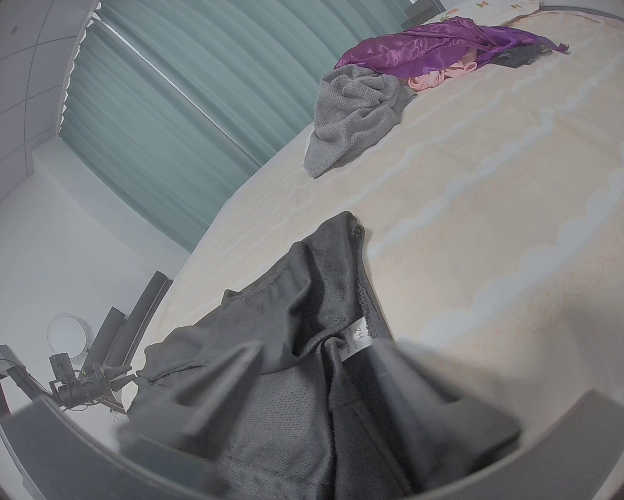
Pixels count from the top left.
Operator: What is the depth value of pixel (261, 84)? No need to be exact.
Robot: 113 cm
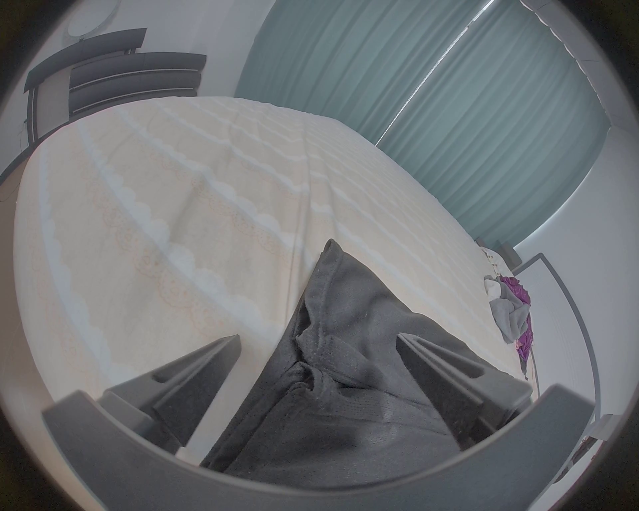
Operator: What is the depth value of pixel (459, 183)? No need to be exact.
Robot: 114 cm
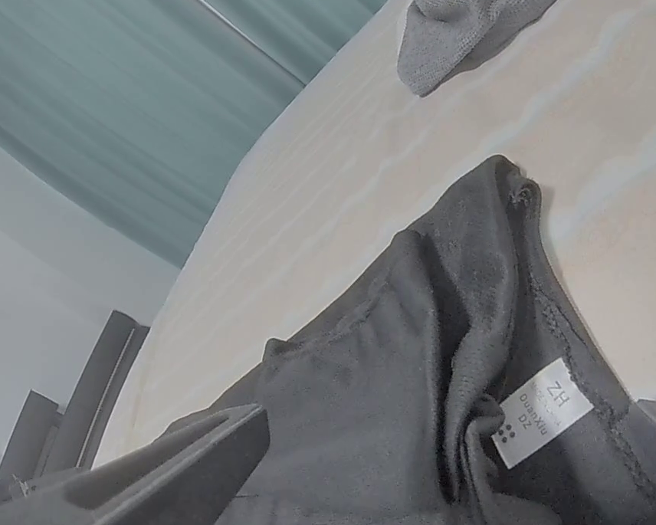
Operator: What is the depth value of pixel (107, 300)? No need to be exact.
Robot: 236 cm
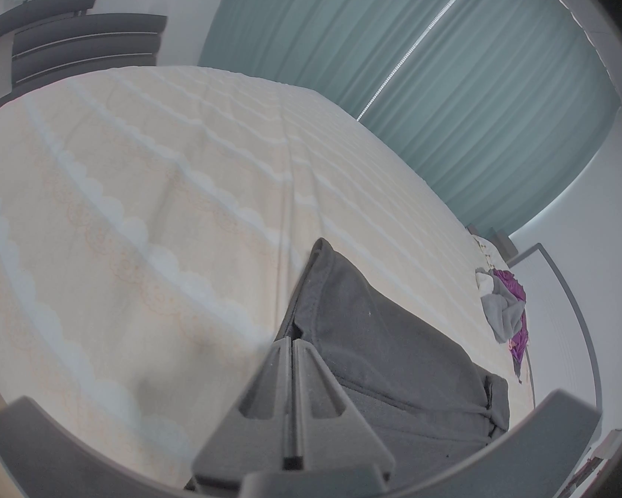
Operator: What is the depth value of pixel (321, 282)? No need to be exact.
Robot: 14 cm
